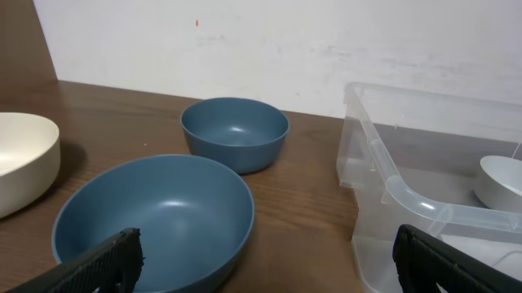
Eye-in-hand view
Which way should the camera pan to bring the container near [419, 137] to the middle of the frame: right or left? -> Right.
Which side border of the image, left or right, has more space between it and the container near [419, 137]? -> Left.
